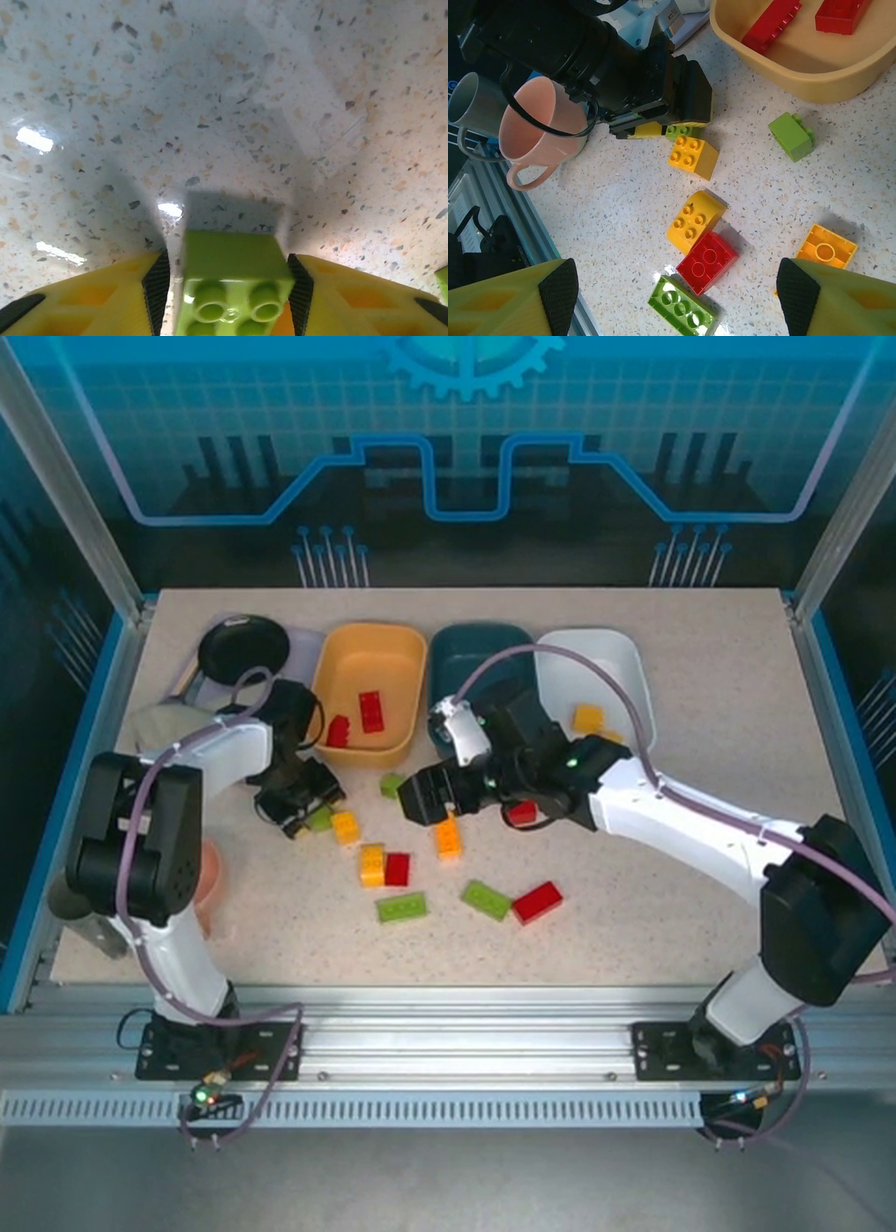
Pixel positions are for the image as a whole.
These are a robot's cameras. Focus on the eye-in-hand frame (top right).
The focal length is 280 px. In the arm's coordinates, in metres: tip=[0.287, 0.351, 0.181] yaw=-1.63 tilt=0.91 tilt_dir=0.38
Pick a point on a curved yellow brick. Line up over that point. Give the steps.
Curved yellow brick: at (694, 220)
Going straight down, the gripper lands at: (771, 268)
Offset right in the picture ≈ -0.061 m
Offset up in the picture ≈ 0.043 m
Picture right, in the arm's axes = (cos(yaw), sin(yaw)) = (cos(-1.63), sin(-1.63)) = (-0.059, -0.998)
Picture up, in the arm's axes = (-sin(yaw), cos(yaw)) = (0.998, -0.059)
Move = offset right × picture right + offset up × picture up = -0.061 × (-0.059, -0.998) + 0.043 × (0.998, -0.059) = (0.047, 0.058) m
New position = tip + move = (0.287, 0.351) + (0.047, 0.058) = (0.334, 0.409) m
Length of the move = √(0.047² + 0.058²) = 0.075 m
Lined up to begin with (within 0.02 m)? 0.075 ≥ 0.02, so no
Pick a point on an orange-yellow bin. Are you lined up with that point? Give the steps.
Orange-yellow bin: at (784, 70)
Going straight down, the gripper lands at: (771, 268)
Offset right in the picture ≈ 0.039 m
Offset up in the picture ≈ 0.140 m
Picture right, in the arm's axes = (cos(yaw), sin(yaw)) = (cos(-1.63), sin(-1.63)) = (-0.059, -0.998)
Picture up, in the arm's axes = (-sin(yaw), cos(yaw)) = (0.998, -0.059)
Move = offset right × picture right + offset up × picture up = 0.039 × (-0.059, -0.998) + 0.140 × (0.998, -0.059) = (0.137, -0.047) m
New position = tip + move = (0.287, 0.351) + (0.137, -0.047) = (0.424, 0.304) m
Length of the move = √(0.137² + (-0.047)²) = 0.145 m
Lined up (within 0.02 m)? 0.145 ≥ 0.02, so no
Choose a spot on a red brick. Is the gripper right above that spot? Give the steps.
Red brick: at (707, 261)
Going straight down, the gripper lands at: (771, 268)
Offset right in the picture ≈ -0.051 m
Offset up in the picture ≈ 0.007 m
Picture right, in the arm's axes = (cos(yaw), sin(yaw)) = (cos(-1.63), sin(-1.63)) = (-0.059, -0.998)
Picture up, in the arm's axes = (-sin(yaw), cos(yaw)) = (0.998, -0.059)
Move = offset right × picture right + offset up × picture up = -0.051 × (-0.059, -0.998) + 0.007 × (0.998, -0.059) = (0.010, 0.050) m
New position = tip + move = (0.287, 0.351) + (0.010, 0.050) = (0.297, 0.401) m
Length of the move = √(0.010² + 0.050²) = 0.051 m
Lined up (within 0.02 m)? 0.051 ≥ 0.02, so no
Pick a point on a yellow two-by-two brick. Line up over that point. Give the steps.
Yellow two-by-two brick: at (693, 156)
Going straight down, the gripper lands at: (771, 268)
Offset right in the picture ≈ -0.052 m
Offset up in the picture ≈ 0.100 m
Picture right, in the arm's axes = (cos(yaw), sin(yaw)) = (cos(-1.63), sin(-1.63)) = (-0.059, -0.998)
Picture up, in the arm's axes = (-sin(yaw), cos(yaw)) = (0.998, -0.059)
Move = offset right × picture right + offset up × picture up = -0.052 × (-0.059, -0.998) + 0.100 × (0.998, -0.059) = (0.103, 0.046) m
New position = tip + move = (0.287, 0.351) + (0.103, 0.046) = (0.390, 0.397) m
Length of the move = √(0.103² + 0.046²) = 0.113 m
Lined up to begin with (within 0.02 m)? 0.113 ≥ 0.02, so no
